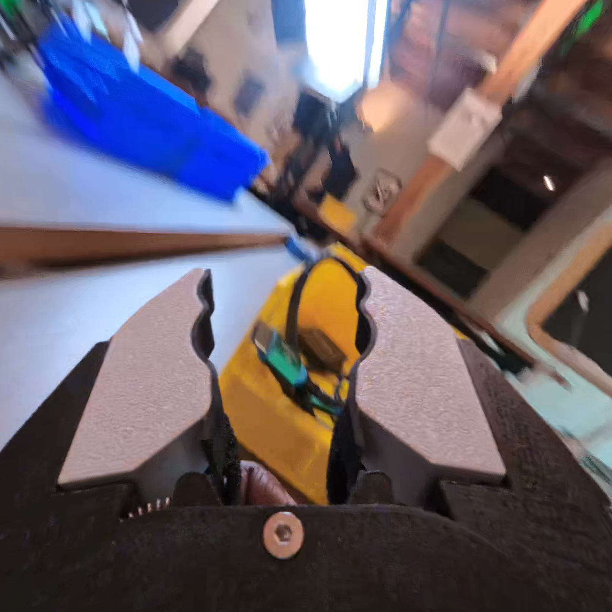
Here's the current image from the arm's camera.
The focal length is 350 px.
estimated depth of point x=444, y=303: 196.3 centimeters
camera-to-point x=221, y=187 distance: 59.0 centimeters
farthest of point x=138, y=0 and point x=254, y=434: point x=138, y=0
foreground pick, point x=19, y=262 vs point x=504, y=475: point x=504, y=475
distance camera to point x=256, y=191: 195.0 centimeters
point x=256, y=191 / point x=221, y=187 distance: 144.1 centimeters
